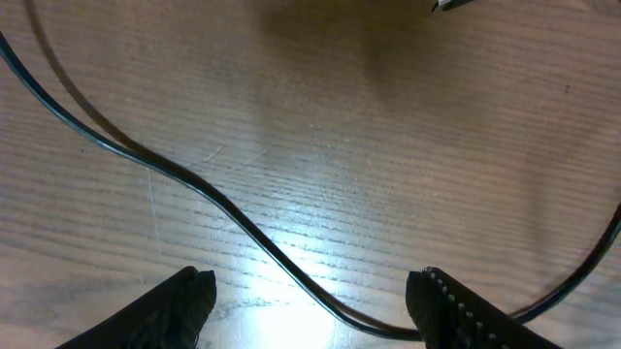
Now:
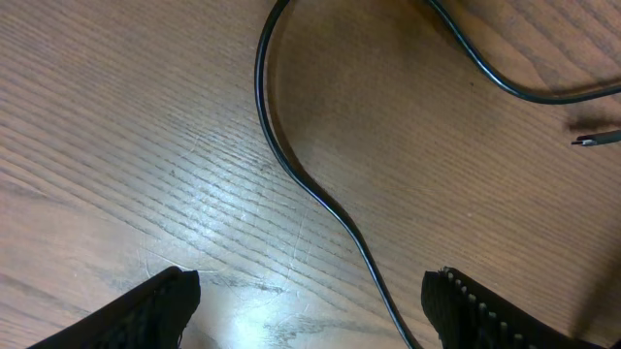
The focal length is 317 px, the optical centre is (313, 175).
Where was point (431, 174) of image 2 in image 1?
[280, 103]
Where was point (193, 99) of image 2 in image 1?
out of view
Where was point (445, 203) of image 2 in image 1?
[312, 133]
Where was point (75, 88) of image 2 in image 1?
out of view
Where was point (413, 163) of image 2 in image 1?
[253, 95]
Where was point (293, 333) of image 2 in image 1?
hidden
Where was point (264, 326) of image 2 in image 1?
hidden
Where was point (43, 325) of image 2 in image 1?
out of view
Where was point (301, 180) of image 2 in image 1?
[129, 151]
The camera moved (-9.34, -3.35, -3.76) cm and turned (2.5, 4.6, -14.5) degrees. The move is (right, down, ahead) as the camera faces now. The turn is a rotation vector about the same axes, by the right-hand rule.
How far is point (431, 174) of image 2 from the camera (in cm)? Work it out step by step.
Same point in image 1: (280, 103)
Lens distortion: small
Corrected for the turn = (280, 103) rotated by (-2.5, -4.6, 14.5) degrees = (272, 108)
Shift in x = 272 - 431 = -159 px
Pixels from centre = 272 - 313 = -41 px
Depth = (focal length * move right - pixels from centre * move ahead) / shift = (317 * (-9.34) - (-41) * (-3.76)) / (-159) = (-2960.78 - 154.16) / (-159) = -3114.94 / (-159) = 19.6 cm
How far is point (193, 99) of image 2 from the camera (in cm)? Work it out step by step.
Same point in image 1: out of view, so can't triangulate
Depth by eye ≈ 17.7 cm
